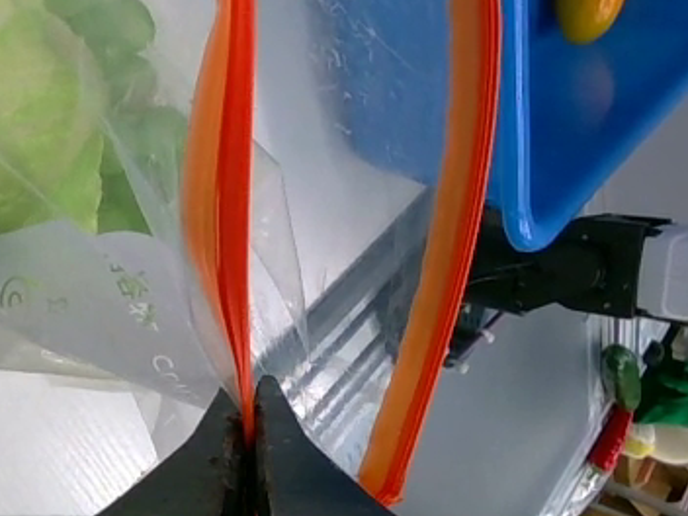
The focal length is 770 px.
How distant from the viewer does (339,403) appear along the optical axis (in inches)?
20.99

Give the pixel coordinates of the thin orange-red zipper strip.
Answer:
(229, 120)

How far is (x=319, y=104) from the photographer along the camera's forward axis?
45.6 cm

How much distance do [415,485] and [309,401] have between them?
0.197 meters

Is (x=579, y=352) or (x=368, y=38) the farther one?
(x=579, y=352)

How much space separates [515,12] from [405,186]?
0.664 ft

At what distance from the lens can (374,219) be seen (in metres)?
0.527

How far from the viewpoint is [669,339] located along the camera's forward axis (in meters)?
1.384

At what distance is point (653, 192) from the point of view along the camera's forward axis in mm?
850

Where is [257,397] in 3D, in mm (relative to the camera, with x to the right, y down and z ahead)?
(-15, 24, 129)

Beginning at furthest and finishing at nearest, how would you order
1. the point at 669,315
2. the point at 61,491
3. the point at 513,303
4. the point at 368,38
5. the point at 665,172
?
the point at 665,172
the point at 513,303
the point at 669,315
the point at 368,38
the point at 61,491

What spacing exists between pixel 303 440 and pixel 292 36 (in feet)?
1.150

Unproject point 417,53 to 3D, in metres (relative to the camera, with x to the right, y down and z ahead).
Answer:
(0.038, -0.110, 0.424)

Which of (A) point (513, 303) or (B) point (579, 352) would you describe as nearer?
(A) point (513, 303)

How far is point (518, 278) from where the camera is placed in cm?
55.1

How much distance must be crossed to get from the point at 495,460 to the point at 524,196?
1.460 feet

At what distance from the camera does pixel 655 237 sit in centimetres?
50.0

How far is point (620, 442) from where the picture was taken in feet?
3.586
